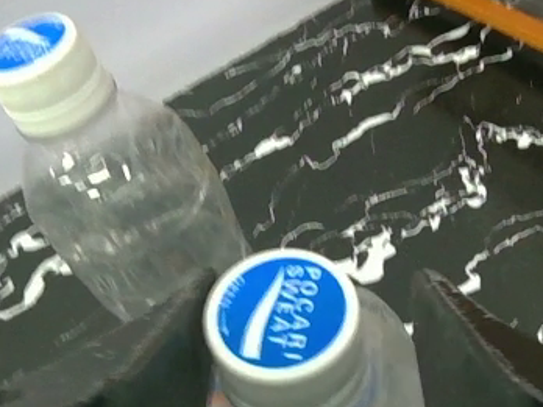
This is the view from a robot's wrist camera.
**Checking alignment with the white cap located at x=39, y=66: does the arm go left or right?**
left

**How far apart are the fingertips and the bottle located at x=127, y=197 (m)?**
approximately 0.078 metres

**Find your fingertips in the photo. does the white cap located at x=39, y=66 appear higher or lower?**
higher

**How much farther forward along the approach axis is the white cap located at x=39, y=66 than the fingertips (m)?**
approximately 0.054 metres

